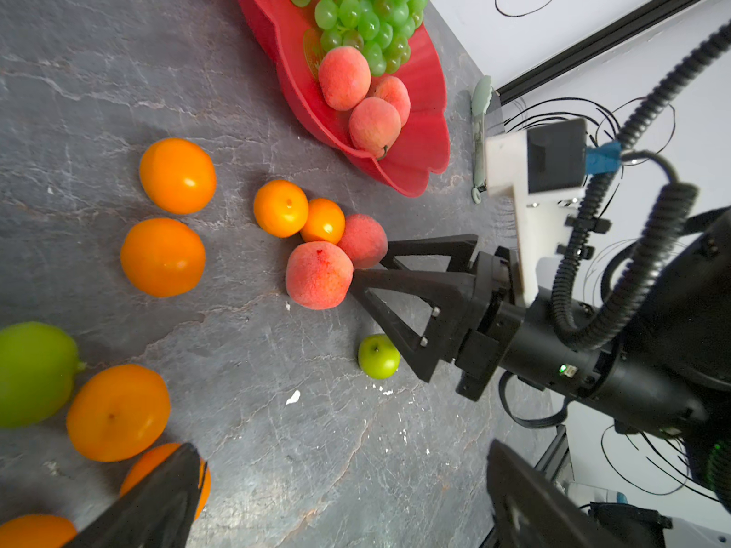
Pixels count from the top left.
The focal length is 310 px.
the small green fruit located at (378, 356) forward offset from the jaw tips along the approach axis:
11cm.
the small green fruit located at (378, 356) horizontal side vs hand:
Right.
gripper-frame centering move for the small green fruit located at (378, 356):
Right by 2cm, then down by 6cm.
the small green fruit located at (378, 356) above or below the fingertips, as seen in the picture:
Above.
